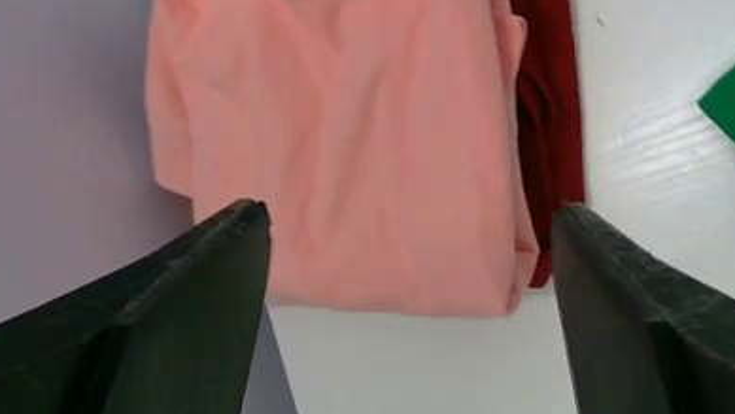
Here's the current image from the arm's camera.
Are the parallel jaws to the left of the dark red cloth at [546, 87]?
[a] Yes
[b] No
-> [a] Yes
Suppose the gripper extends 30cm forward. Do the fingertips end up short of the point level with the dark red cloth at [546, 87]?
[a] No
[b] Yes
-> [a] No
